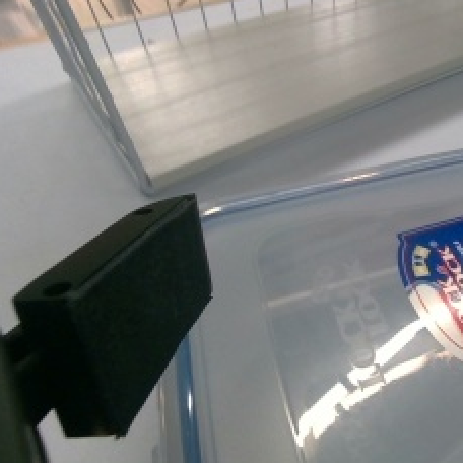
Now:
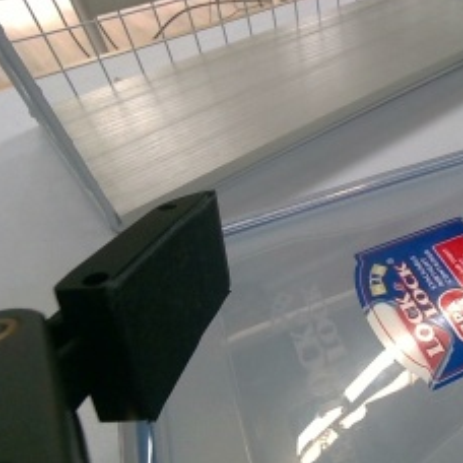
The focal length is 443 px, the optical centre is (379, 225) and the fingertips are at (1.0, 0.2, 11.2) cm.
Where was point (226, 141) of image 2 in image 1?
[259, 112]
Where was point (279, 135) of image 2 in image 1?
[313, 110]
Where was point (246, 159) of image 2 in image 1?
[280, 132]
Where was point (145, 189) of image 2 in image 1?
[176, 154]
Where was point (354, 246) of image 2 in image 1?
[396, 226]
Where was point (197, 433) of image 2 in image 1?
[236, 393]
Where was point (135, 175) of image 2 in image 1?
[166, 139]
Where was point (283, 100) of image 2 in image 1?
[317, 76]
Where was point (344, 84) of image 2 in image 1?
[378, 65]
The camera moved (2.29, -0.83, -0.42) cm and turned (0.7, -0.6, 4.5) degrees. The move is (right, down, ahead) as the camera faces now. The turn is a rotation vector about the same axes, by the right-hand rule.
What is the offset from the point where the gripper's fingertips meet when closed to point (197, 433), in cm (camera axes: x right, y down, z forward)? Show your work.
Same point in image 1: (236, 393)
Lens distortion: small
Corrected for the turn = (236, 393) rotated by (-0.7, 0.6, -4.5) degrees = (254, 409)
Parallax in x = 254 − 197 = 57 px
Pixels from centre = 254 − 379 = -125 px
Depth = (focal length × move right − pixels from centre × move ahead) ÷ parallax = (443 × 2.29 − (-125) × (-0.42)) ÷ 57 = (1014.47 − 52.5) ÷ 57 = 961.97 ÷ 57 = 16.9 cm
Right of the camera = (x − centre x) × depth ÷ focal length = (197 − 379) × 16.9 ÷ 443 = -6.9 cm
Down from the camera = (y − centre y) × depth ÷ focal length = (433 − 225) × 16.9 ÷ 443 = 7.9 cm
From the fingertips = (right, down, depth) − fingertips = (-6.9, 7.9, 16.9) − (1.0, 0.2, 11.2) = (-7.9, 7.7, 5.7) cm
Is that point where the fingertips would close? no
